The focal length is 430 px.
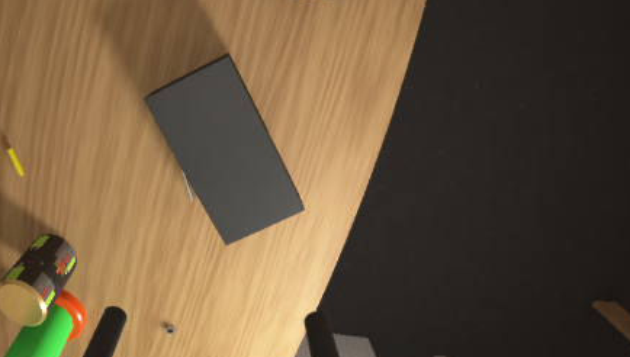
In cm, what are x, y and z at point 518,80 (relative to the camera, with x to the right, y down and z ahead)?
(82.4, -35.9, 156.3)

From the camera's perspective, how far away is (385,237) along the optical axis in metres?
1.676

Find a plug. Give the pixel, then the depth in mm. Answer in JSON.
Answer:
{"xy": [13, 158], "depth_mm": 432}

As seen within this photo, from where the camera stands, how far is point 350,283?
172.4 cm

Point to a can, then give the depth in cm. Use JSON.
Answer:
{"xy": [37, 280], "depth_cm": 39.3}

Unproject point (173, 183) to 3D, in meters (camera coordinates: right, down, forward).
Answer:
(-0.166, 0.008, 0.489)

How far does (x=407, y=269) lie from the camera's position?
1.753 meters

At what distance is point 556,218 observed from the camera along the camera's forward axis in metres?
1.846

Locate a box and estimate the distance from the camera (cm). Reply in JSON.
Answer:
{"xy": [225, 150], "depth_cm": 43.4}

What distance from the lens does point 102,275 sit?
0.515 m

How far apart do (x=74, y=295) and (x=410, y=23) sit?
1.851ft

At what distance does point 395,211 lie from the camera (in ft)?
5.391

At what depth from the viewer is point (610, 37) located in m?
1.594

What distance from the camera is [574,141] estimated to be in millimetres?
1722
